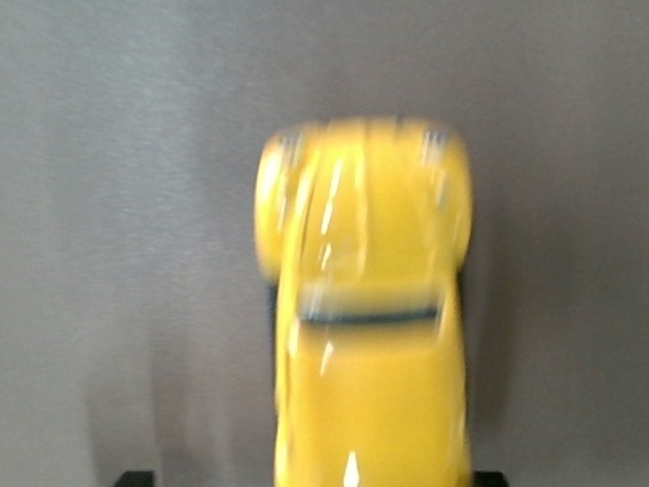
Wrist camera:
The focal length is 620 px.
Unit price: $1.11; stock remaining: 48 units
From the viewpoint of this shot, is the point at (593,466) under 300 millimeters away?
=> yes
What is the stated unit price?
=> $1.11
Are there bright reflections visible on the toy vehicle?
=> Yes, there are.
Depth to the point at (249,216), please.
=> 150 millimeters
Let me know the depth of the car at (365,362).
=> 118 millimeters
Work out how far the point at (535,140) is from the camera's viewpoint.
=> 146 millimeters
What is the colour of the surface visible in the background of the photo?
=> Grey
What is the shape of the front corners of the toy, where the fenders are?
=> Rounded
